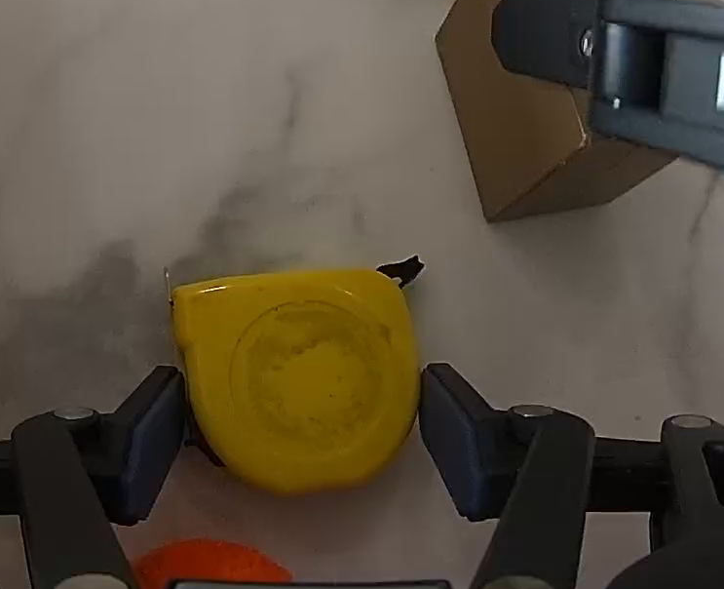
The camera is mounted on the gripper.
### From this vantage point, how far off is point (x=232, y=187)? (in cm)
18.3 centimeters.

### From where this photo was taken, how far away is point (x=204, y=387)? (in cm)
15.1 centimeters.

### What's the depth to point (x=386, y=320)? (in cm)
16.2 centimeters.

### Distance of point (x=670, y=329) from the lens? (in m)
0.205 meters.

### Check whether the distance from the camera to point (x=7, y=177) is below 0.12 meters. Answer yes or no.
No.

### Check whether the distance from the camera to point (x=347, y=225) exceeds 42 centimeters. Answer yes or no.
No.

